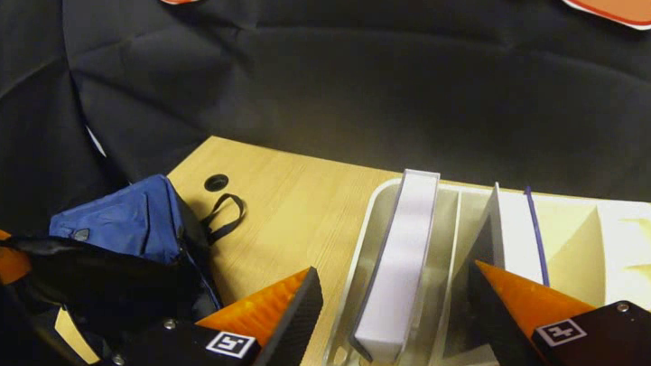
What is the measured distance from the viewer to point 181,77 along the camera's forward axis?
485mm

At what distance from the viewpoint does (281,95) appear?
46.5 cm

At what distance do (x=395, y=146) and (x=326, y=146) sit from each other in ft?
0.463

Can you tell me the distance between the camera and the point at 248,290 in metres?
0.413

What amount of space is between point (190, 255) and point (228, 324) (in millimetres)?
312

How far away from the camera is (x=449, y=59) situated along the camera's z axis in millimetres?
311

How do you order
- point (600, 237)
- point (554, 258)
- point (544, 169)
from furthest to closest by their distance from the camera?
point (544, 169)
point (554, 258)
point (600, 237)

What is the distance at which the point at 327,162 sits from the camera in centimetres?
61.1

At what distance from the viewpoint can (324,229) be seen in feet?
1.622

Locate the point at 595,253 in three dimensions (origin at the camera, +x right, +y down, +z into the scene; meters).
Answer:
(0.311, 0.117, 0.226)

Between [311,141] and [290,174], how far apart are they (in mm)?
91

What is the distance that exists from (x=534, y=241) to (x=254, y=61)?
45.1 cm

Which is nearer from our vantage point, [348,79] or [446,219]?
[446,219]

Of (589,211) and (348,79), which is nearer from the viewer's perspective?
(589,211)

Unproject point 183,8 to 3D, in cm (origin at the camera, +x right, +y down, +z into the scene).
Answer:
(-24.9, -29.6, 34.6)

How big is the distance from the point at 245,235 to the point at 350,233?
0.601 ft

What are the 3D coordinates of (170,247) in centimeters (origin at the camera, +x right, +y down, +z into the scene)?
(-22.4, 11.0, 36.3)

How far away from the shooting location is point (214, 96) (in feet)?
1.694

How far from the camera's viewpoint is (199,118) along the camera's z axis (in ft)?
1.977

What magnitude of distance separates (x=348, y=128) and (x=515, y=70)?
0.973 ft

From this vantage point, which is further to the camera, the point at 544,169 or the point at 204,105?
the point at 204,105

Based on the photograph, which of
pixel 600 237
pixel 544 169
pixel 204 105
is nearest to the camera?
pixel 600 237

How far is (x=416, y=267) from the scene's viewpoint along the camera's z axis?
7.06 inches
